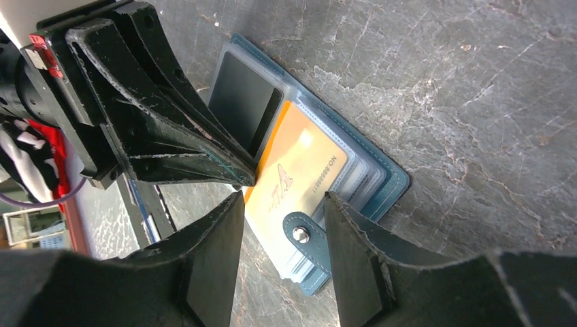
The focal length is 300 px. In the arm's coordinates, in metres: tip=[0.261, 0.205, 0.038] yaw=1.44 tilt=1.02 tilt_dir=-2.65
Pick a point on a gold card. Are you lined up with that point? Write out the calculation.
Gold card: at (303, 159)
Spot straight below the gripper: (306, 192)
Gap right in the picture ~ -0.001 m
Gap up in the picture ~ 0.018 m
Picture right, in the arm's axes = (cos(yaw), sin(yaw)) = (cos(1.44), sin(1.44)) = (0.130, 0.991)
Picture up, in the arm's axes = (-sin(yaw), cos(yaw)) = (-0.991, 0.130)
Move = gap right * picture right + gap up * picture up = -0.001 * (0.130, 0.991) + 0.018 * (-0.991, 0.130) = (-0.018, 0.001) m
Target = tip + move = (0.261, 0.205) + (-0.018, 0.001) = (0.243, 0.206) m
Length of the move = sqrt((-0.018)**2 + 0.001**2) = 0.018 m
Lined up (within 0.02 m)? 0.018 < 0.02, so yes
